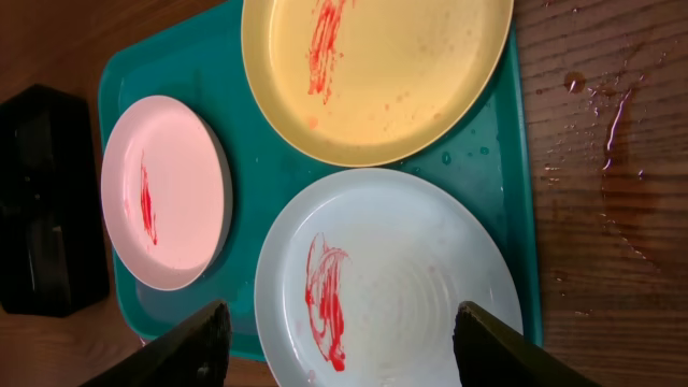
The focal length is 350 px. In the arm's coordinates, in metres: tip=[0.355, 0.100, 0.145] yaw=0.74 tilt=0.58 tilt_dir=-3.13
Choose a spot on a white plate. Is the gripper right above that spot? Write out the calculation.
White plate: at (385, 232)
Going straight down, the gripper lands at: (439, 237)
Offset right in the image: about -0.038 m
Offset up in the image: about 0.000 m
Image right, in the arm's axes = (cos(yaw), sin(yaw)) = (cos(0.74), sin(0.74)) = (0.738, 0.674)
Image up, in the arm's axes = (-sin(yaw), cos(yaw)) = (-0.674, 0.738)
Move = offset right * image right + offset up * image up = -0.038 * (0.738, 0.674) + 0.000 * (-0.674, 0.738) = (-0.028, -0.026) m
Goal = tip + move = (0.355, 0.100) + (-0.028, -0.026) = (0.327, 0.074) m
Length of the move = sqrt((-0.028)^2 + (-0.026)^2) = 0.038 m
Lined up (within 0.02 m)? 0.038 >= 0.02, so no
